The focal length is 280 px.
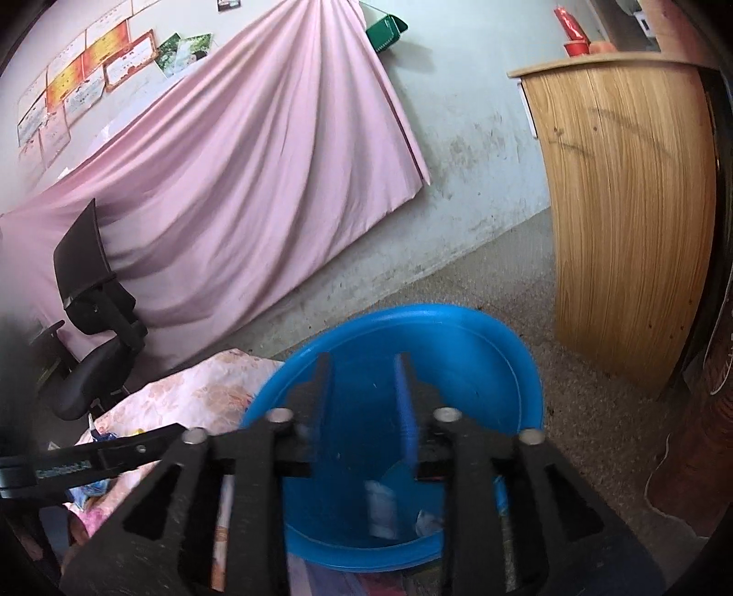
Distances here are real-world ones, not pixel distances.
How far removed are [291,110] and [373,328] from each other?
90.9 cm

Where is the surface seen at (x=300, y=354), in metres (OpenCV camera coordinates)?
(-0.070, 0.072, 0.314)

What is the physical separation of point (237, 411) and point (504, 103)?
5.365ft

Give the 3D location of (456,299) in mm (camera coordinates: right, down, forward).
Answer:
(371, 27, 1062)

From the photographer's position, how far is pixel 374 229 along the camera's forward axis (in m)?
1.14

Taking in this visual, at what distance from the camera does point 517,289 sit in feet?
3.15

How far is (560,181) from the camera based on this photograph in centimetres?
44.1

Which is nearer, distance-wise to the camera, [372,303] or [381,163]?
[381,163]

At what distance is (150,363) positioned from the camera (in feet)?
3.04

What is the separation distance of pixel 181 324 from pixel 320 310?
59.9cm

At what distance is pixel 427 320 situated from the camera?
0.29 metres

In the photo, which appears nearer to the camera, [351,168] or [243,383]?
[243,383]

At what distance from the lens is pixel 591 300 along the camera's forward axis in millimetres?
498

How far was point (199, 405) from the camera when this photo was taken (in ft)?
0.78

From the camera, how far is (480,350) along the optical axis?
9.64 inches

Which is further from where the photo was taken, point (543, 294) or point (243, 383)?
point (543, 294)

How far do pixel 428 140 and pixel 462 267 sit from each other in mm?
592
